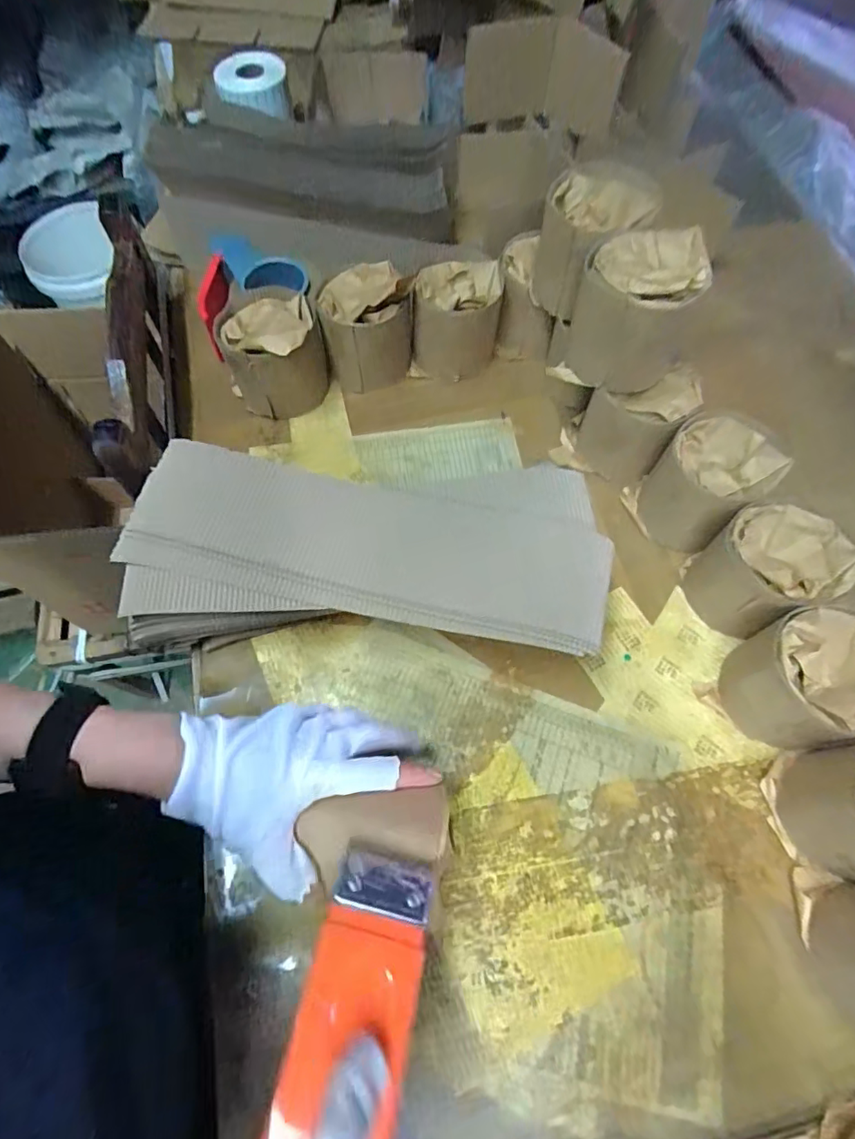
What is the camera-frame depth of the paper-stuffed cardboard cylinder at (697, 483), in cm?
51.7
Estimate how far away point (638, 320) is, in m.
0.440
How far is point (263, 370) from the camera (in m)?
0.552
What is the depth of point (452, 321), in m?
0.569
